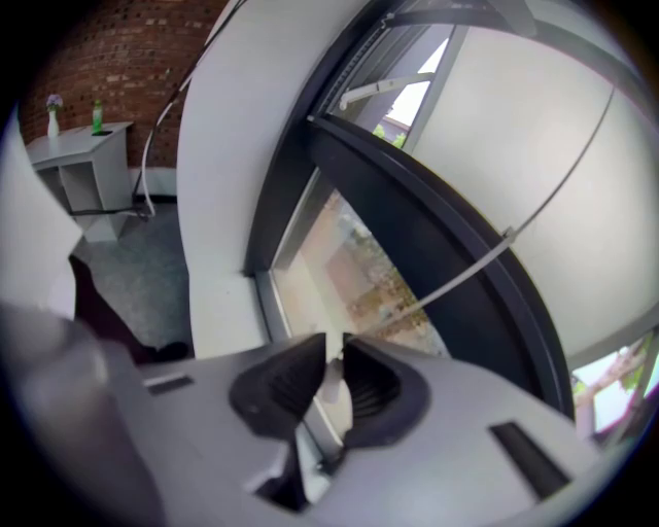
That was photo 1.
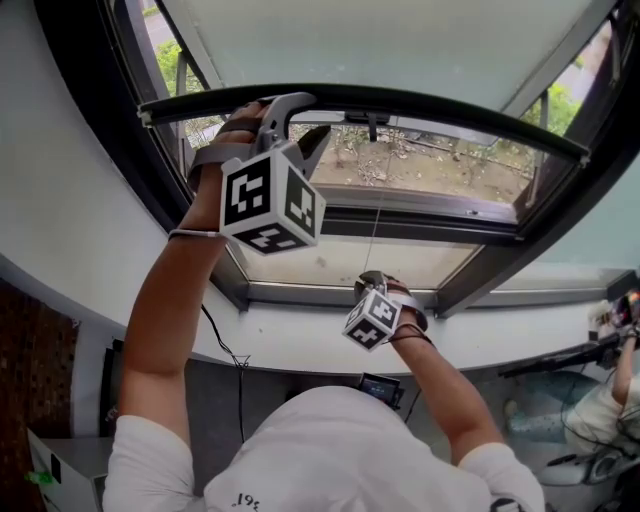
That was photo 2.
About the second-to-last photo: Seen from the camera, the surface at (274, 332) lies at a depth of 0.562 m.
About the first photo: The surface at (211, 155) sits 0.284 m from the camera.
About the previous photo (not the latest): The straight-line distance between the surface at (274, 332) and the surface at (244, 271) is 0.322 m.
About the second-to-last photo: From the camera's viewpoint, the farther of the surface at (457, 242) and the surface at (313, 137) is the surface at (313, 137).
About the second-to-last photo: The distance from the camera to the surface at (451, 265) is 0.121 m.
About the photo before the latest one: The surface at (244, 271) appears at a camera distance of 0.676 m.
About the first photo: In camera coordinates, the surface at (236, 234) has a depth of 0.521 m.
